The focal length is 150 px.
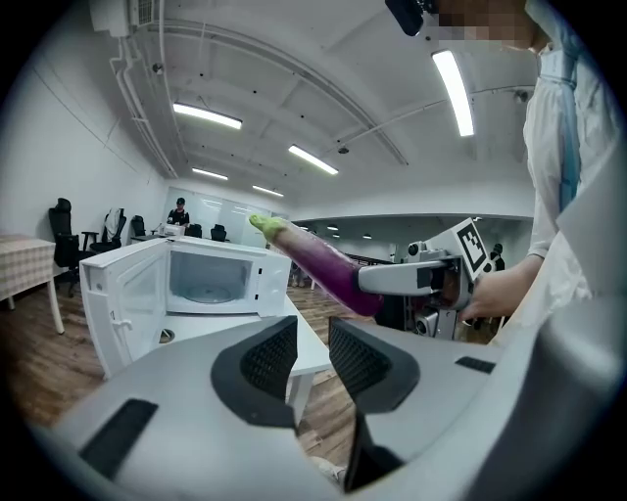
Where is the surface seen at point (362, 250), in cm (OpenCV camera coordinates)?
(180.9, 8.8, 528.9)

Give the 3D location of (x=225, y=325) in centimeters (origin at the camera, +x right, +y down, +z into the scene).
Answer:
(-29.0, 25.5, 41.6)

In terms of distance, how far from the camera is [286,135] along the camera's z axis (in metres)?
3.031

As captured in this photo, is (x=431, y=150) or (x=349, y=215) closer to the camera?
(x=431, y=150)

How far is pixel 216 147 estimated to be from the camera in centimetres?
351.8

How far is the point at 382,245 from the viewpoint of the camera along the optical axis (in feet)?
15.583

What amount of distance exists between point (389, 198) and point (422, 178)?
0.906 m

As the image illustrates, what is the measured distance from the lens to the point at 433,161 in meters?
2.408

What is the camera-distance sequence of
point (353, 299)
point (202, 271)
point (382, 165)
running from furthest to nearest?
point (382, 165)
point (202, 271)
point (353, 299)

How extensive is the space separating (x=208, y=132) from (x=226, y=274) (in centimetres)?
450.3

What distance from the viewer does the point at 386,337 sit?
74 millimetres

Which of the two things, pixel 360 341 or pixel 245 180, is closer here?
pixel 360 341

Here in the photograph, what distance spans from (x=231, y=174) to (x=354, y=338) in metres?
6.519

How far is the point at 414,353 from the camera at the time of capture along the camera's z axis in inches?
2.13

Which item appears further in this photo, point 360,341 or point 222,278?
point 222,278

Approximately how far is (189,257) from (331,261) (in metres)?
0.738

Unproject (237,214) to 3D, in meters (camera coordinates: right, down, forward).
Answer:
(-2.881, -1.285, 5.181)

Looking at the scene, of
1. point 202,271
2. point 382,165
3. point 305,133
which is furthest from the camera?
point 382,165

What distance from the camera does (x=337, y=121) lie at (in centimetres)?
240.1

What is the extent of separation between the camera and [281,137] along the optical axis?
3.116 meters

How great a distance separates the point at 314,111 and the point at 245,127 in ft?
5.796

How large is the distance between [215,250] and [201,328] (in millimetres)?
251

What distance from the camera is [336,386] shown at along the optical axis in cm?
99.9
